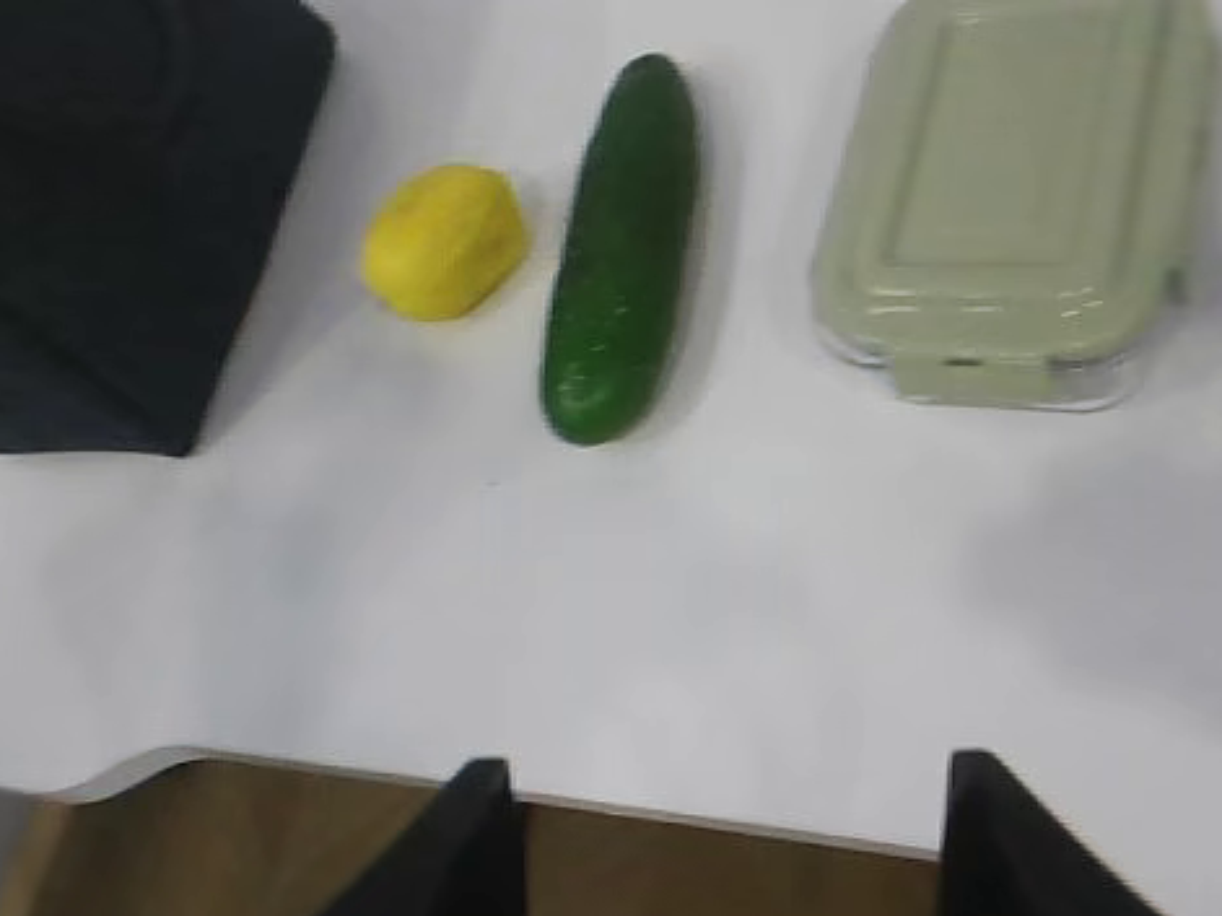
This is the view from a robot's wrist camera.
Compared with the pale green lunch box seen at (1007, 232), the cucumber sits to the left in the photo.
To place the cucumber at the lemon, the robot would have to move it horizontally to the left in the image.
